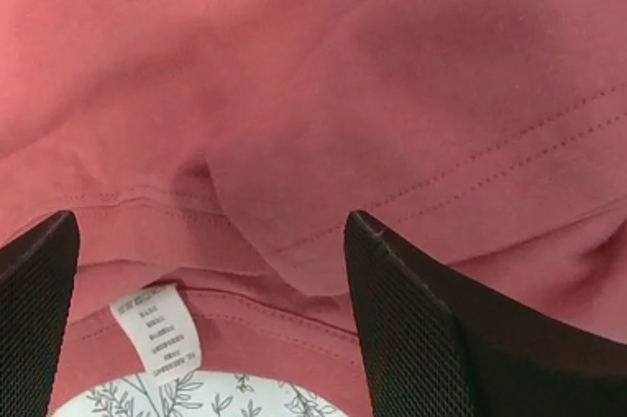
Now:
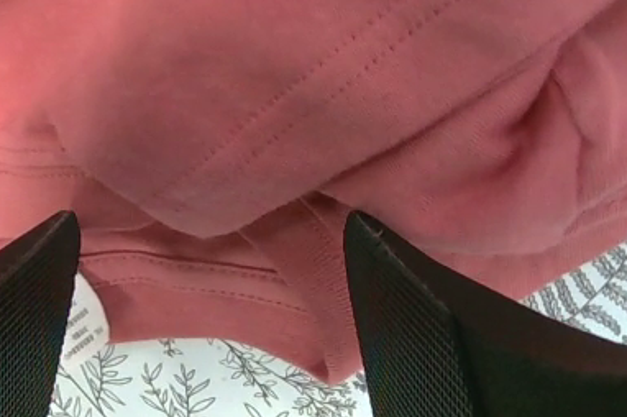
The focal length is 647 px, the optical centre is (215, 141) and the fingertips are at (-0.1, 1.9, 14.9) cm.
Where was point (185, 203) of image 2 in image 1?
[303, 263]
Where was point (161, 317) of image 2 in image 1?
[243, 355]
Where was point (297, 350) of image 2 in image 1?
[358, 406]
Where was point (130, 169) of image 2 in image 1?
[266, 226]
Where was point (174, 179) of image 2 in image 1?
[300, 242]
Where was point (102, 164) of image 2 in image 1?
[242, 217]
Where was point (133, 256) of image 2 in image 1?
[233, 297]
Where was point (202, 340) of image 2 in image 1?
[274, 382]
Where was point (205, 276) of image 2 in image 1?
[293, 326]
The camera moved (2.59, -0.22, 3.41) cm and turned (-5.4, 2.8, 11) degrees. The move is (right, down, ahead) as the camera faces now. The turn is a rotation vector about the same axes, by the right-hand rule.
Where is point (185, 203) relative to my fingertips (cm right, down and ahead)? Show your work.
Same point in image 1: (303, 263)
Lens distortion: small
Corrected for the turn = (303, 263) rotated by (5.4, -2.8, -11) degrees = (286, 185)
Parallax in x = 286 - 185 = 101 px
Pixels from centre = 286 - 215 = 71 px
Depth = (focal length · move right - pixels from centre · move ahead) / parallax = (647 · 2.59 - 71 · 3.41) / 101 = (1675.73 - 242.11) / 101 = 1433.62 / 101 = 14.2 cm
Right of the camera = (x - centre x) · depth / focal length = (185 - 215) · 14.2 / 647 = -0.7 cm
Down from the camera = (y - centre y) · depth / focal length = (203 - 141) · 14.2 / 647 = 1.4 cm
From the fingertips = (right, down, depth) - fingertips = (-0.7, 1.4, 14.2) - (-0.1, 1.9, 14.9) = (-0.6, -0.5, -0.7) cm
Between the fingers? yes
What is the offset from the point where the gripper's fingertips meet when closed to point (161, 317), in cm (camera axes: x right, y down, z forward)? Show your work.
Same point in image 1: (243, 355)
Lens distortion: small
Corrected for the turn = (243, 355) rotated by (5.4, -2.8, -11) degrees = (245, 283)
Parallax in x = 245 - 161 = 84 px
Pixels from centre = 245 - 215 = 30 px
Depth = (focal length · move right - pixels from centre · move ahead) / parallax = (647 · 2.59 - 30 · 3.41) / 84 = (1675.73 - 102.3) / 84 = 1573.43 / 84 = 18.7 cm
Right of the camera = (x - centre x) · depth / focal length = (161 - 215) · 18.7 / 647 = -1.6 cm
Down from the camera = (y - centre y) · depth / focal length = (317 - 141) · 18.7 / 647 = 5.1 cm
From the fingertips = (right, down, depth) - fingertips = (-1.6, 5.1, 18.7) - (-0.1, 1.9, 14.9) = (-1.5, 3.2, 3.8) cm
Between the fingers? no
